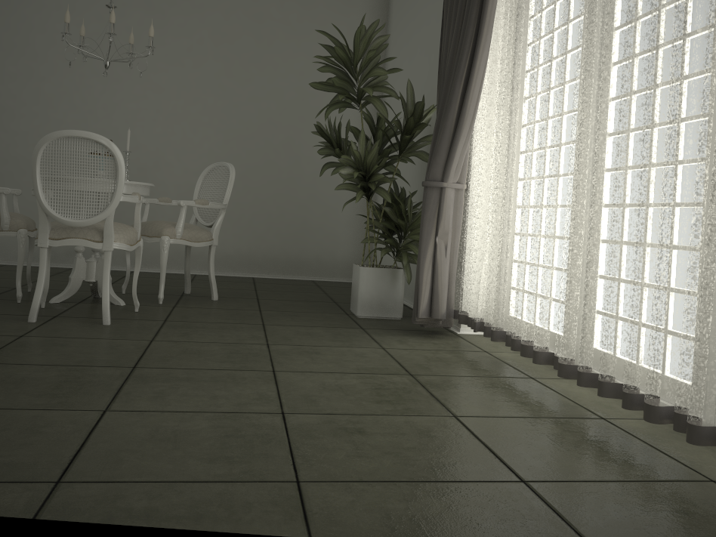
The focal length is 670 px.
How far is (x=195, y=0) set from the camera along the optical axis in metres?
6.68

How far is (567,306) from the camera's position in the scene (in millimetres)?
2732

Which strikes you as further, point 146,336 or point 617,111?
point 146,336

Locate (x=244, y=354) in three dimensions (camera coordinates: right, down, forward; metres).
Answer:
(-0.54, 0.41, 3.24)

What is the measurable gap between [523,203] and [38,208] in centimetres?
258

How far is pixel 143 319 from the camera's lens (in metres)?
4.02

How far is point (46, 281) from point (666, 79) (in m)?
3.60

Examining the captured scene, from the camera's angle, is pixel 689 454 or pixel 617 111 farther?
pixel 617 111

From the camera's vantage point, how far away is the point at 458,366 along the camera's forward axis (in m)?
3.30

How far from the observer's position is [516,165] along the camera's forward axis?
3.44m

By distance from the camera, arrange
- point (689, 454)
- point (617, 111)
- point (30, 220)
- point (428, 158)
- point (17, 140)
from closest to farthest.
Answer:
point (689, 454) → point (617, 111) → point (428, 158) → point (30, 220) → point (17, 140)

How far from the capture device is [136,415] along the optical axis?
221cm

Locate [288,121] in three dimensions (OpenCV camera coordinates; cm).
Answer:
(-73, -156, 696)

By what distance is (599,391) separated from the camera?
8.18 feet

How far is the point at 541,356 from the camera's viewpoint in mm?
2993

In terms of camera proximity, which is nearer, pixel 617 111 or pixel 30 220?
pixel 617 111

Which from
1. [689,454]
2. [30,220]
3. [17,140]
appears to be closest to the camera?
[689,454]

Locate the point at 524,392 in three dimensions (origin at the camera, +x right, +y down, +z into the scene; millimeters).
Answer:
(705, 521, 2882)

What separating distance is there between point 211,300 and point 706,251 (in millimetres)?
3771

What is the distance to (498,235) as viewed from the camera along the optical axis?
11.7 ft

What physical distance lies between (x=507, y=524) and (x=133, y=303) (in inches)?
141

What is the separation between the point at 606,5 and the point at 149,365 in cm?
242

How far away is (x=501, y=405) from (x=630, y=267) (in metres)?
0.72
